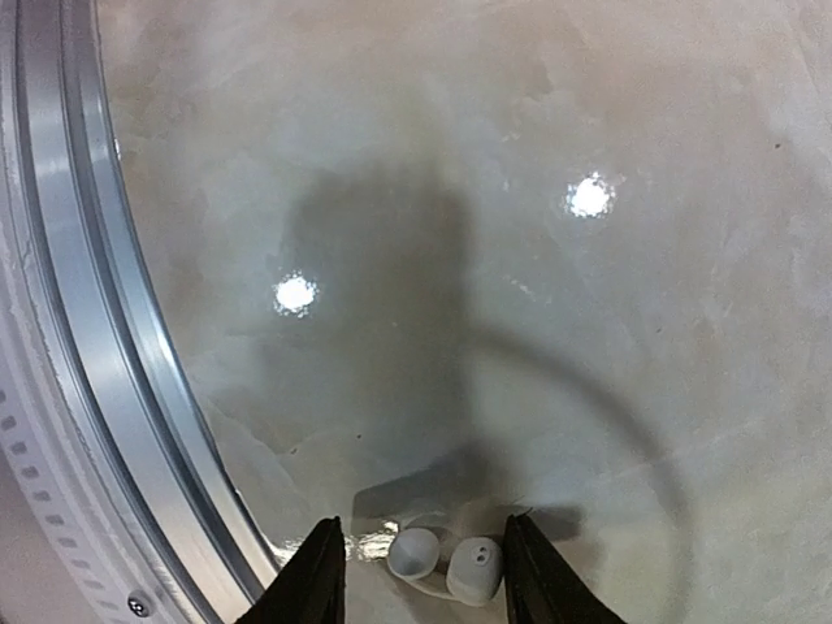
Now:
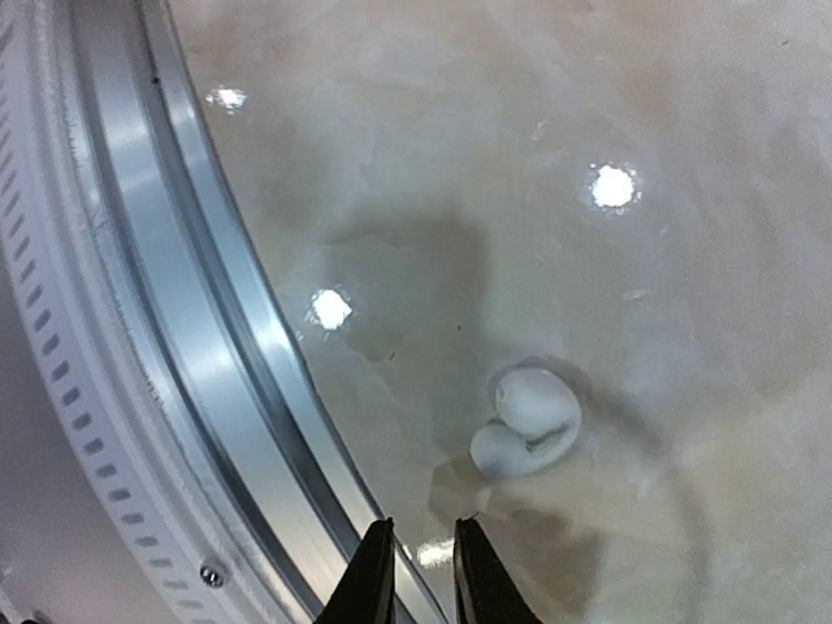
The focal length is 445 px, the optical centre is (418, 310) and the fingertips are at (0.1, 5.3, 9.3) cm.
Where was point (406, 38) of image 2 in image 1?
[329, 108]
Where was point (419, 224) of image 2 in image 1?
[322, 328]
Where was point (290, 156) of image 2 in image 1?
[200, 233]
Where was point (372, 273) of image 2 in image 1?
[277, 371]
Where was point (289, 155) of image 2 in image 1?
[199, 231]
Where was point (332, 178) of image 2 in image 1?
[239, 265]
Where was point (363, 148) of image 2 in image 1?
[270, 237]
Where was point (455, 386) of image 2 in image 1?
[354, 488]
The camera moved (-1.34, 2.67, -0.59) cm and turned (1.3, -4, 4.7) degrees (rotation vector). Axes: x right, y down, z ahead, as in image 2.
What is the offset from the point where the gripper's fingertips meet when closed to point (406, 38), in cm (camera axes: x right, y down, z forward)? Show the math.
In image 1: (329, 108)
Lens distortion: too large to triangulate
Depth by eye ≈ 9.3 cm
Right of the camera ≈ -0.3 cm
Down from the camera ≈ -6.5 cm
Offset = (right, down, depth) - fingertips = (-0.3, -6.5, 9.3) - (0.1, 5.3, 9.3) = (-0.4, -11.8, 0.0) cm
Between the fingers? no
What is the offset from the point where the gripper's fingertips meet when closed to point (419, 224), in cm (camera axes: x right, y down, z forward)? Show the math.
In image 1: (322, 328)
Lens distortion: small
With the camera's turn undone = (322, 328) rotated by (-1.3, 4, -4.7) degrees = (356, 344)
Shift in y = 344 - 224 = 120 px
Pixels from centre = 344 - 310 = 34 px
Depth = (focal length × move down - pixels from centre × move ahead) / shift = (445 × 2.67 - 34 × (-0.59)) / 120 = (1188.15 - (-20.06)) / 120 = 1208.21 / 120 = 10.1 cm
Right of the camera = (x - centre x) × depth / focal length = (419 - 418) × 10.1 / 445 = 0.0 cm
Down from the camera = (y - centre y) × depth / focal length = (224 - 310) × 10.1 / 445 = -2.0 cm
Offset = (right, down, depth) - fingertips = (0.0, -2.0, 10.1) - (0.1, 5.3, 9.3) = (-0.1, -7.3, 0.8) cm
Between the fingers? no
